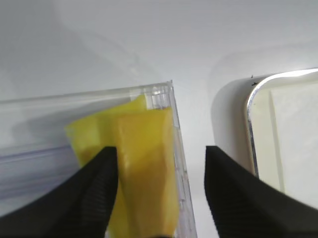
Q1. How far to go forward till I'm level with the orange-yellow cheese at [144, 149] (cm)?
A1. 0.7 cm.

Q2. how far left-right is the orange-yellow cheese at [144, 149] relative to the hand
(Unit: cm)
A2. 0.9 cm to the left.

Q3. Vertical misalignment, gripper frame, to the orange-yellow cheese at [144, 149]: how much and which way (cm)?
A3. 0.4 cm up.

